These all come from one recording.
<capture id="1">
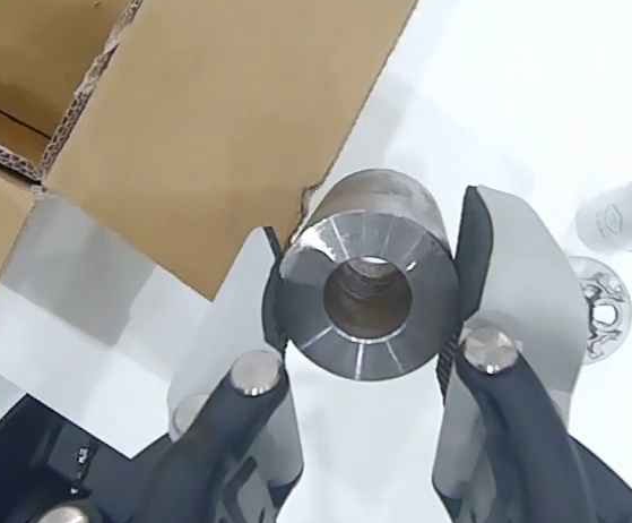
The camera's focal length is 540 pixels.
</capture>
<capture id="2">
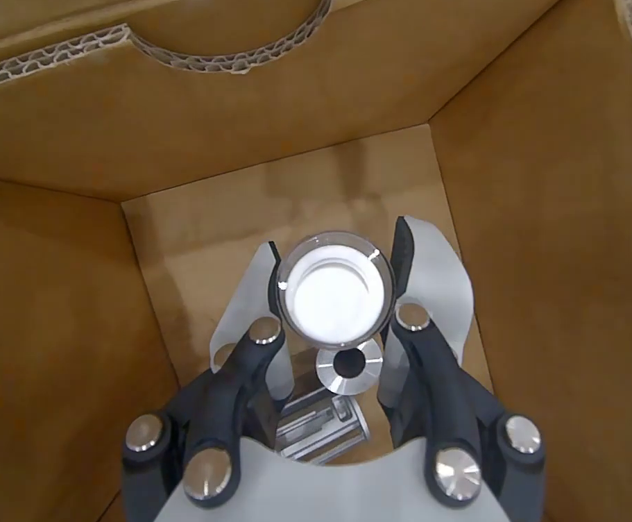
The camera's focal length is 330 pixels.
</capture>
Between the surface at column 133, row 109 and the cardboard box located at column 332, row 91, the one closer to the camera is the surface at column 133, row 109.
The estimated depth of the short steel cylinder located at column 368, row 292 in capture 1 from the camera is 12.0 cm.
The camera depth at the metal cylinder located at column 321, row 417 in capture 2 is 20.9 cm.
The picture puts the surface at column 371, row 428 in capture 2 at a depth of 25.4 cm.
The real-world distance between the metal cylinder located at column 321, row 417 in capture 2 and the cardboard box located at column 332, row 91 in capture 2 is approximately 18.2 cm.
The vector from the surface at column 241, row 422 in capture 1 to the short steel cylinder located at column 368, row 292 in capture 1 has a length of 4.3 cm.
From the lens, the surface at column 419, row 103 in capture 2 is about 18.5 cm away.
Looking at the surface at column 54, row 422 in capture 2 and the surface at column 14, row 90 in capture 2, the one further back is the surface at column 54, row 422 in capture 2.
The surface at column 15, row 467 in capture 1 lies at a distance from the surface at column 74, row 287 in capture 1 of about 48.6 cm.
